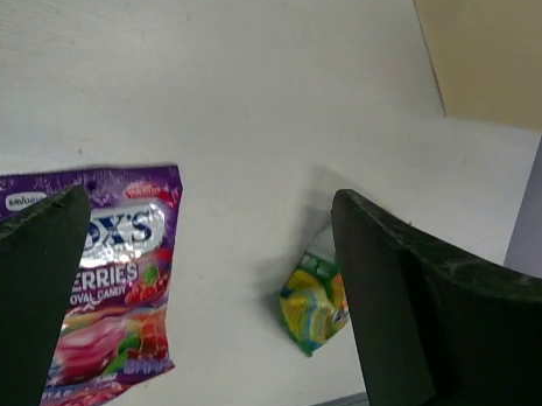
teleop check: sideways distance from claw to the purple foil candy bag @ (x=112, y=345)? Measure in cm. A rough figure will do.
7 cm to the left
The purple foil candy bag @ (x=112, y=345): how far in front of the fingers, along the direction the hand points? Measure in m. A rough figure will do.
~0.01 m
